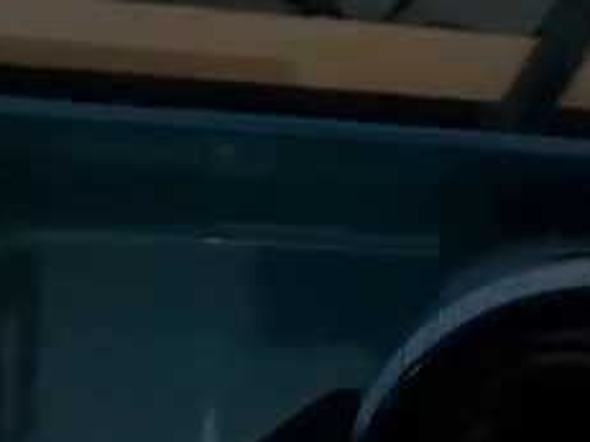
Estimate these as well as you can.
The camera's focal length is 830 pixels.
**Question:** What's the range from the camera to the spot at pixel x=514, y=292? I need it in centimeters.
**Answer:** Estimated at 8.5 cm.

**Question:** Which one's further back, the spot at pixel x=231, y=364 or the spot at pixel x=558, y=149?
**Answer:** Looks like the spot at pixel x=231, y=364.

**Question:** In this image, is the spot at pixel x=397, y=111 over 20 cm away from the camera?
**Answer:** yes

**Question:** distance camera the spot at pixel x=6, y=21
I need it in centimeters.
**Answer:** It's 27.5 cm away.

